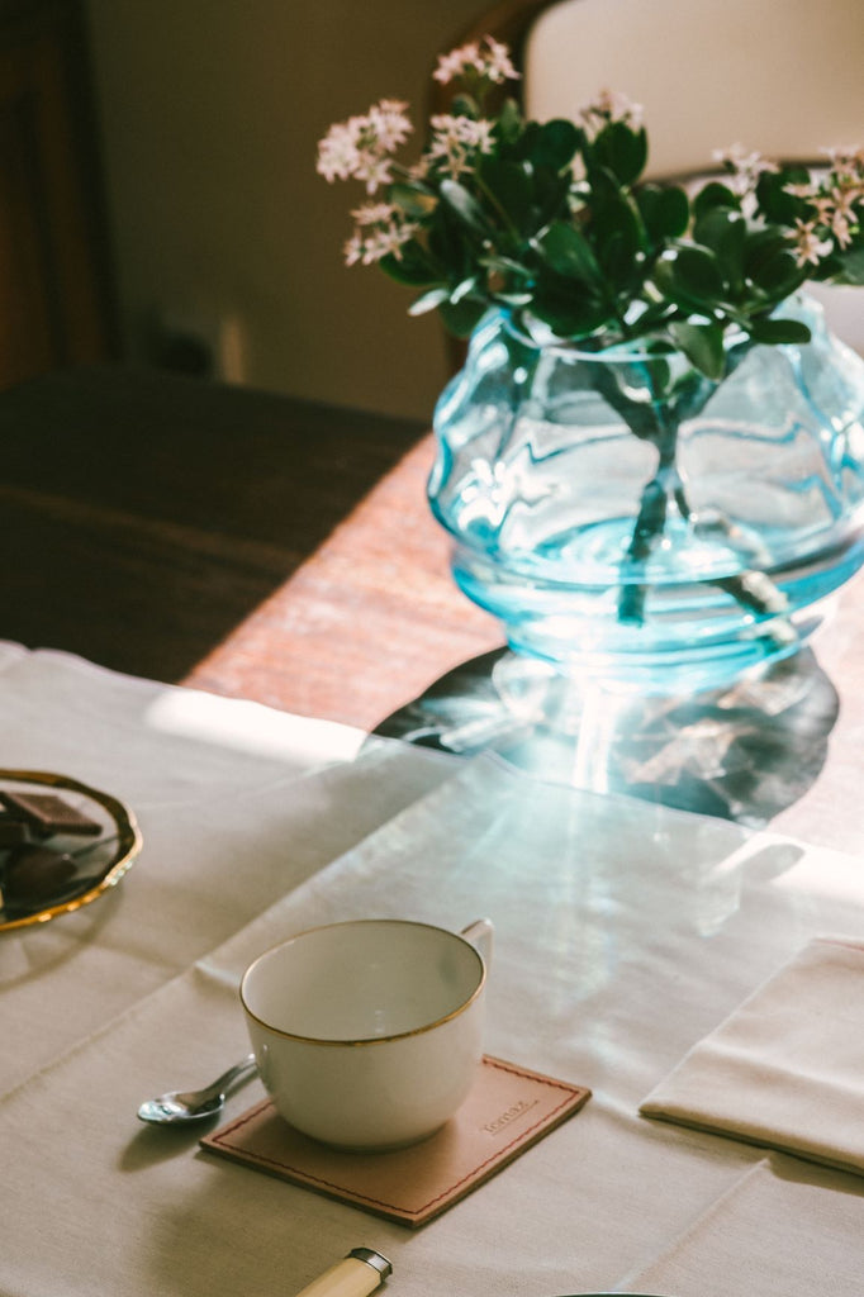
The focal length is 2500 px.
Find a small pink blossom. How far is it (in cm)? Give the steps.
Pixel: (365, 146)
Edges: (324, 177), (406, 107)
Span in the image = sqrt((406 - 324)^2 + (177 - 107)^2) = 108 px
Physical span: about 5.0 cm
Distance = focal length * physical span / span in the image = 2500 * 5.0 / 108 = 115.7 cm
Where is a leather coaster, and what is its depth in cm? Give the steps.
Pixel: (419, 1165)
Edges: (202, 1145), (587, 1098)
Span in the image = sqrt((587 - 202)^2 + (1145 - 1098)^2) = 388 px
Physical span: about 13.8 cm
Distance = focal length * physical span / span in the image = 2500 * 13.8 / 388 = 88.9 cm
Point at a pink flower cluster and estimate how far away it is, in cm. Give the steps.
Pixel: (830, 205)
Edges: (808, 264), (853, 148)
Span in the image = sqrt((853 - 808)^2 + (264 - 148)^2) = 124 px
Physical span: about 5.5 cm
Distance = focal length * physical span / span in the image = 2500 * 5.5 / 124 = 110.9 cm
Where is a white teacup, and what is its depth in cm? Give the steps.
Pixel: (370, 1027)
Edges: (261, 1074), (484, 978)
Span in the image = sqrt((484 - 261)^2 + (1074 - 978)^2) = 243 px
Physical span: about 8.8 cm
Distance = focal length * physical span / span in the image = 2500 * 8.8 / 243 = 90.5 cm
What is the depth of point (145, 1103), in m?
0.920
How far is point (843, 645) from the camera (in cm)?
125.1
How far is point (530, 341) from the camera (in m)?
1.133
